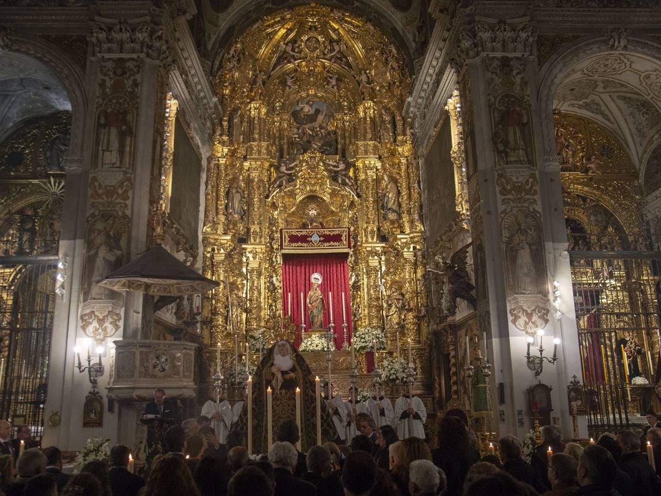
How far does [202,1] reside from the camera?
790 inches

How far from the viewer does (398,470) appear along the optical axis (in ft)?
15.7

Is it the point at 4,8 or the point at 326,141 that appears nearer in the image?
the point at 4,8

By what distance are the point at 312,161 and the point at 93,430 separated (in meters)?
12.6

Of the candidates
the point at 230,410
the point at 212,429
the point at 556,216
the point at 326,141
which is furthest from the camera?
the point at 326,141

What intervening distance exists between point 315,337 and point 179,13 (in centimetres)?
1040

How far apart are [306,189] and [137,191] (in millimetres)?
9155

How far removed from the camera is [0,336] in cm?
1729

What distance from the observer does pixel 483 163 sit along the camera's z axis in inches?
543

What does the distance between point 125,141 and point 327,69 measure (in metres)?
11.7

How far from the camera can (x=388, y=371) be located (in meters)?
17.9

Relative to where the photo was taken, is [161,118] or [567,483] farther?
[161,118]

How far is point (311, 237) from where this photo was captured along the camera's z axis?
70.2 ft

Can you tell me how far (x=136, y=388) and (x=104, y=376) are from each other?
1465 mm

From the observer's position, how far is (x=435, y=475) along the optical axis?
4.02 metres

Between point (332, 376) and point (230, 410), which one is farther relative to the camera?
point (332, 376)

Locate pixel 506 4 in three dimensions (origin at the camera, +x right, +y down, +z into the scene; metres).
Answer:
(4.15, -5.73, 14.51)

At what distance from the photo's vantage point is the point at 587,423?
1284 cm

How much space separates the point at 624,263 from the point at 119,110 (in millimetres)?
13963

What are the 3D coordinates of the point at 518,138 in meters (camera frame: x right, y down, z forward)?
(4.23, -2.46, 13.86)

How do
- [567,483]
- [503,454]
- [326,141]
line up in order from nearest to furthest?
1. [567,483]
2. [503,454]
3. [326,141]

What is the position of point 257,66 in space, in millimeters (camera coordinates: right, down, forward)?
(-2733, -6776, 22816)

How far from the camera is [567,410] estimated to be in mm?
12393
